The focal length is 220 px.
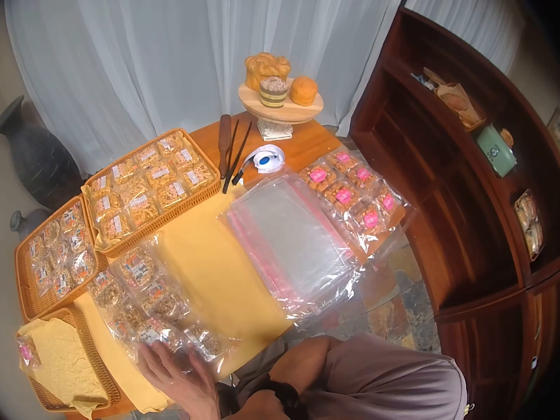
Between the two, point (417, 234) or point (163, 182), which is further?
point (417, 234)

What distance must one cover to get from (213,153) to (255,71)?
25.0 centimetres

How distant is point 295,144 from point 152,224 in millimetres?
454

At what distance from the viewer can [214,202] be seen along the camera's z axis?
1.565 ft

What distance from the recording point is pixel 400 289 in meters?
1.182

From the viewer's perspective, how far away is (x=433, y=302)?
107.8 cm

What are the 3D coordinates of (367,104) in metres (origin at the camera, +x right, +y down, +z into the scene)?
(0.740, -0.856, 1.517)

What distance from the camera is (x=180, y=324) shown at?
34.4 centimetres

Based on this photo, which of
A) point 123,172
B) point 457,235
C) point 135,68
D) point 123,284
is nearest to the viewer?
point 123,284

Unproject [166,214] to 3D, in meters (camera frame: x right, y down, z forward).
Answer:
(-0.248, 0.010, 0.424)

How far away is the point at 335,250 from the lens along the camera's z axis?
46.1cm

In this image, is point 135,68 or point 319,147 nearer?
point 319,147

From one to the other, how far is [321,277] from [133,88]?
1361mm

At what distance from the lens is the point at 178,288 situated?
13.94 inches

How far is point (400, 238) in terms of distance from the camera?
1327 millimetres

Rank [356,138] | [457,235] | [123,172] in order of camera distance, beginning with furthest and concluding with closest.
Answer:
[356,138], [457,235], [123,172]

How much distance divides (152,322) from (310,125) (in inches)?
28.40

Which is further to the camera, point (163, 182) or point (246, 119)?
point (246, 119)

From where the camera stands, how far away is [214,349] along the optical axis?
32.3 cm

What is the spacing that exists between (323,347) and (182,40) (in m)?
1.381

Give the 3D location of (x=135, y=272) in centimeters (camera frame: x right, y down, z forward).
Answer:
(-27.7, 12.5, 33.6)

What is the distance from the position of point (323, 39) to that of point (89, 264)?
1.468 m

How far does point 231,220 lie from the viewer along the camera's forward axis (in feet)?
1.527
